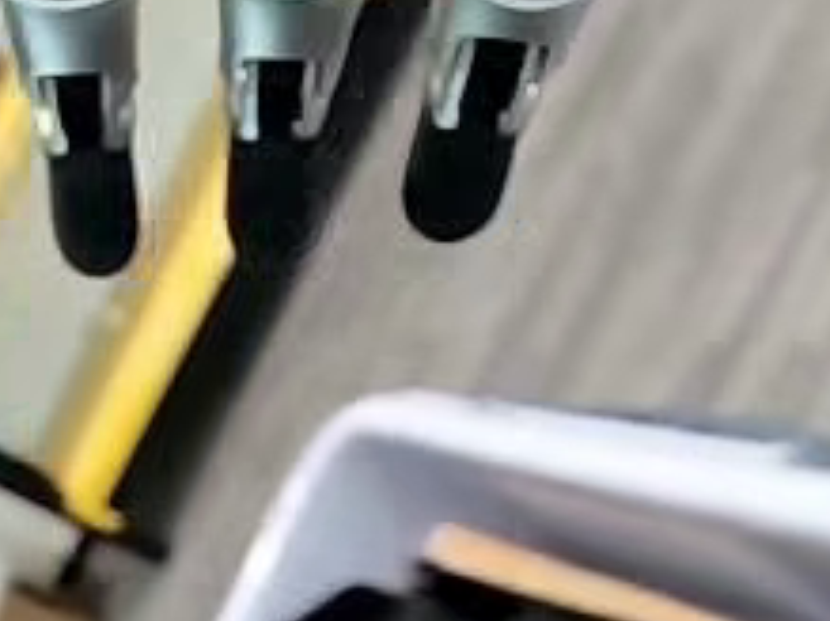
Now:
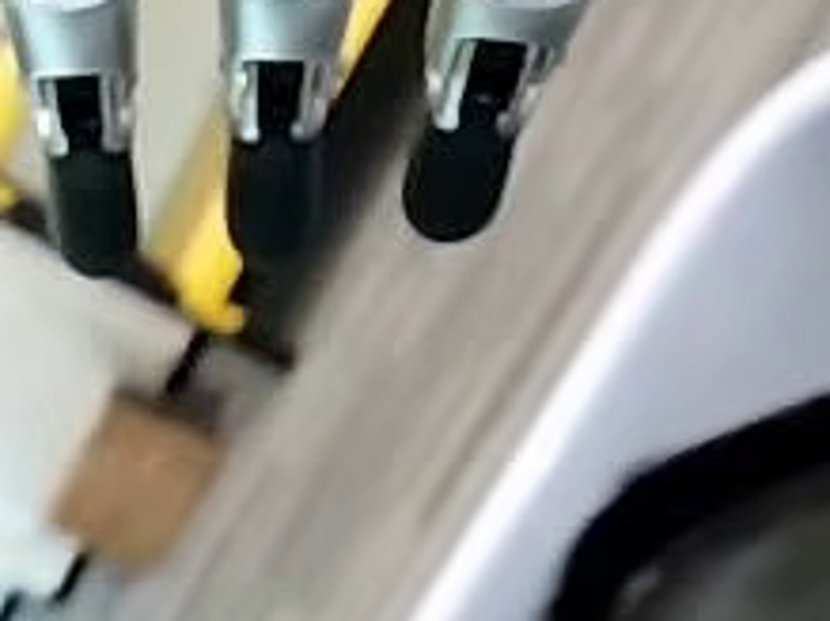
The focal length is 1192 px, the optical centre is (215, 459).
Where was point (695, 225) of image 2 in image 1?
[301, 496]
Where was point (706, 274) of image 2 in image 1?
[310, 523]
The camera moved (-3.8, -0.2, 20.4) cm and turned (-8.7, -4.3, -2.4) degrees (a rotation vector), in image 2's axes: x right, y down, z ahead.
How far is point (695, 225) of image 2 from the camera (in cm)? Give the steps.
Same point in image 1: (301, 496)
Lens distortion: small
Without the rotation = (301, 496) rotated by (8.7, 4.3, 2.4) degrees = (395, 319)
Parallax in x = 395 - 695 = -300 px
Pixels from centre = 395 - 215 = 180 px
Depth = (focal length * move right - pixels from centre * move ahead) / parallax = (1192 * (-3.8) - 180 * 20.4) / (-300) = (-4529.6 - 3672) / (-300) = -8201.6 / (-300) = 27.3 cm
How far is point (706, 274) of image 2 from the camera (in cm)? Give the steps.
Same point in image 1: (310, 523)
Lens distortion: small
Without the rotation = (310, 523) rotated by (8.7, 4.3, 2.4) degrees = (402, 347)
Parallax in x = 402 - 706 = -304 px
Pixels from centre = 402 - 215 = 187 px
Depth = (focal length * move right - pixels from centre * move ahead) / parallax = (1192 * (-3.8) - 187 * 20.4) / (-304) = (-4529.6 - 3814.8) / (-304) = -8344.4 / (-304) = 27.4 cm
